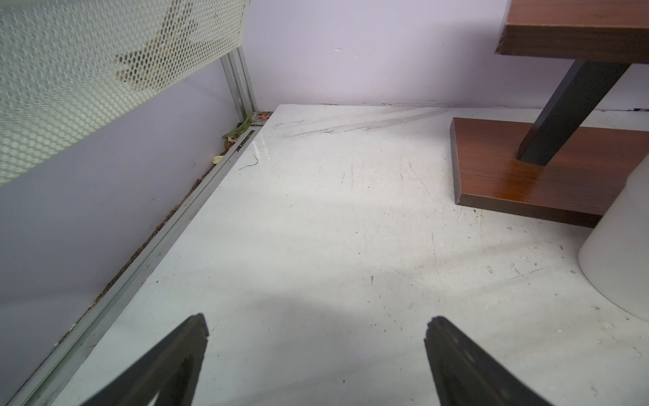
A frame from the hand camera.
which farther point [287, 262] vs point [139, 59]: Point [287, 262]
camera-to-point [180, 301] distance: 19.5 cm
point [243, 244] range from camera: 23.0 cm
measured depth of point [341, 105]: 43.8 cm
